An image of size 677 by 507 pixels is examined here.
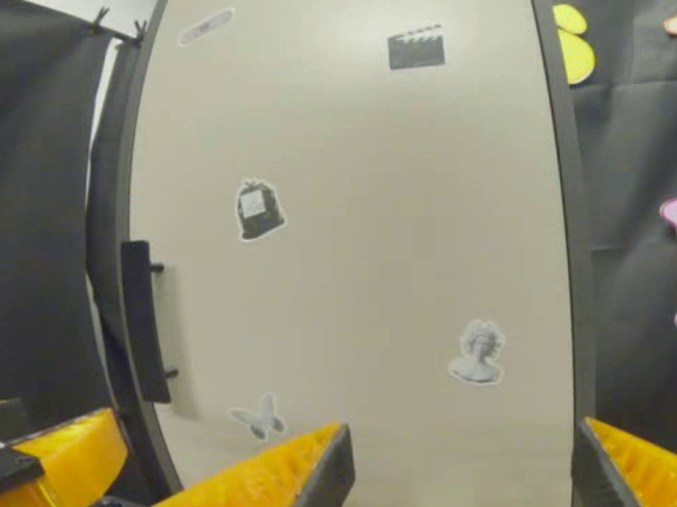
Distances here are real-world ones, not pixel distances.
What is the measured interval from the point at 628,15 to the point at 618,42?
3.81 inches

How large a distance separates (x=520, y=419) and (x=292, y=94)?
311 mm

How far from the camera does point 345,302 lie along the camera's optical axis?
0.31 m

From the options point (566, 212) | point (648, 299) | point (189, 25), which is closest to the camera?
point (566, 212)

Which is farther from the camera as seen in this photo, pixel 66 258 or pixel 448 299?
pixel 66 258

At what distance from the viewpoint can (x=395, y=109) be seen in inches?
11.69

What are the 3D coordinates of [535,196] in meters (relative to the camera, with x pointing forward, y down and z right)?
(0.269, -0.044, 0.124)

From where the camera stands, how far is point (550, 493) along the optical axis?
0.27m

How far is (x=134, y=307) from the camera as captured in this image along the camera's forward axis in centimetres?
32.1

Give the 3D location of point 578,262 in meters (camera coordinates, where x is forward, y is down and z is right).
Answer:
(0.259, 0.004, 0.151)

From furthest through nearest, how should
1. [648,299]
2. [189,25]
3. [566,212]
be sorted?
[648,299]
[189,25]
[566,212]

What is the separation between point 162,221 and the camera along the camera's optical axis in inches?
13.92

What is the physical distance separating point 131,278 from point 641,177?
887 millimetres

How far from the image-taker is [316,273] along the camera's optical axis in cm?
31.2

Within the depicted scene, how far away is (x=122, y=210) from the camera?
37.2 cm

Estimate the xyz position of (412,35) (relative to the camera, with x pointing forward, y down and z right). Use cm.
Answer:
(29.5, -18.2, 4.5)

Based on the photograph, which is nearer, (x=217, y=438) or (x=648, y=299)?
(x=217, y=438)

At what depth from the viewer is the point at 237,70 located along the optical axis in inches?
13.21

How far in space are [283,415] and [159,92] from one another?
32.4cm

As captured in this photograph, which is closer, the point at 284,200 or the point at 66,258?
the point at 284,200

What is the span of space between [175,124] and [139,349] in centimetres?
20.3

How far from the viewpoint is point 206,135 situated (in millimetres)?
341

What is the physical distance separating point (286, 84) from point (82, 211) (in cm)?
98.7
